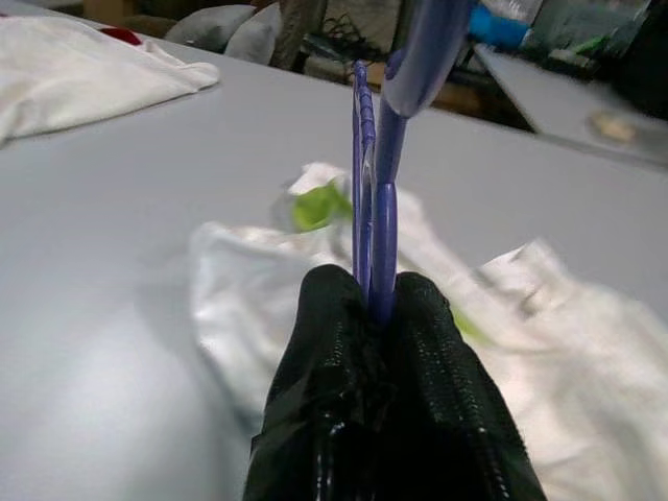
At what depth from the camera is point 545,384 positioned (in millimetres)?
224

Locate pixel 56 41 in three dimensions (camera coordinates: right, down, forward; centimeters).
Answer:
(-29.7, -21.8, 44.9)

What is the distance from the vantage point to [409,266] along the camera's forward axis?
25.4cm

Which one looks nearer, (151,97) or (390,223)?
(390,223)

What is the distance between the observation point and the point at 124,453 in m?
0.182

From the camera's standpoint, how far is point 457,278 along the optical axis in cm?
26.4

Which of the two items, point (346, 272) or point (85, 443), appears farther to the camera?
point (85, 443)

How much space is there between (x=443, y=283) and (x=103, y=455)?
189mm

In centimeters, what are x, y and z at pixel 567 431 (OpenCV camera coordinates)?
(11.3, 9.1, 20.6)

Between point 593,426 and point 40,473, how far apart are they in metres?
0.251

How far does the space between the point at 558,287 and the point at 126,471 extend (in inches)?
11.55

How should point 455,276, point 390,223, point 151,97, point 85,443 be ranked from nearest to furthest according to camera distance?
point 390,223 < point 85,443 < point 455,276 < point 151,97

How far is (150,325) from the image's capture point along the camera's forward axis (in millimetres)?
232

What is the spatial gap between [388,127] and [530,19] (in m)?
1.304

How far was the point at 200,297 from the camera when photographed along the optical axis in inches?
8.69

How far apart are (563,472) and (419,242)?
148mm

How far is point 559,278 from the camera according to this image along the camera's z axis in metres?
0.322

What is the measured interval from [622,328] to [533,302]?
0.216 ft

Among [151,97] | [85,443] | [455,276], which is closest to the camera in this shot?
[85,443]

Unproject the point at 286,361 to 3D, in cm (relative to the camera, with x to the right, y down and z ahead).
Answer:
(-0.8, 1.9, 6.9)

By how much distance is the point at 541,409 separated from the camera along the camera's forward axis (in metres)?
0.210

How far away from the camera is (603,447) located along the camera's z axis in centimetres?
20.3
